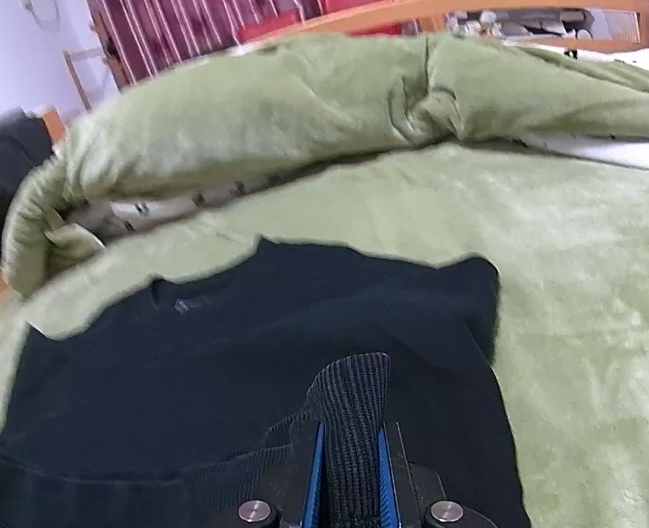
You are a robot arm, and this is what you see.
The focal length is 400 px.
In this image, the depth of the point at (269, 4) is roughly 191.1cm.
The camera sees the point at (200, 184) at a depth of 63.8cm.
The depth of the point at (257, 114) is 58.1cm.
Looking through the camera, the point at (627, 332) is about 20.8cm away.
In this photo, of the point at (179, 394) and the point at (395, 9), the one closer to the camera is the point at (179, 394).
